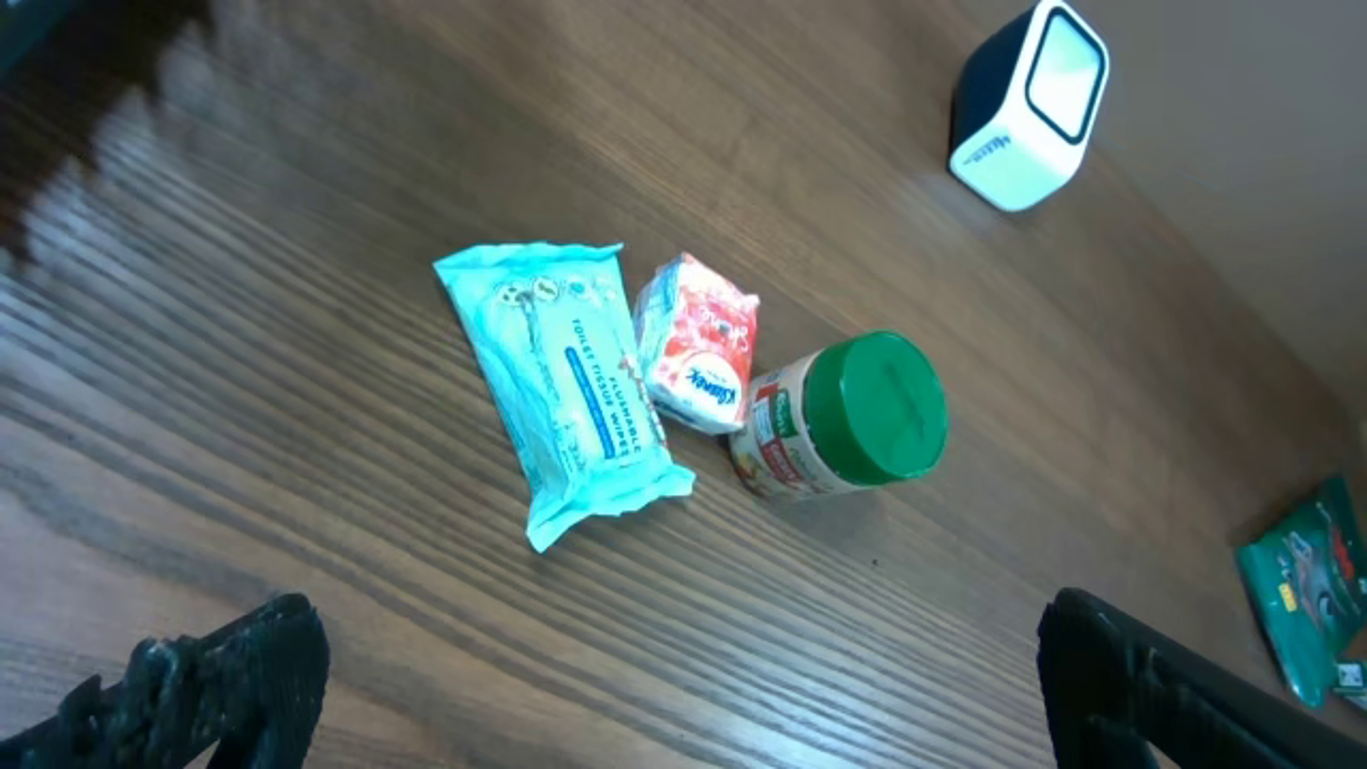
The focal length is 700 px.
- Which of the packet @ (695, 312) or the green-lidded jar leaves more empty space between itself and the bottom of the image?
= the packet
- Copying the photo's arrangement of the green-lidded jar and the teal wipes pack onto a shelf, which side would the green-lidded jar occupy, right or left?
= right
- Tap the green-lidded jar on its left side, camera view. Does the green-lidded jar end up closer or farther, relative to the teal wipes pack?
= farther
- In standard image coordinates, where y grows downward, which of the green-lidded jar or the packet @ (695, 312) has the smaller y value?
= the packet
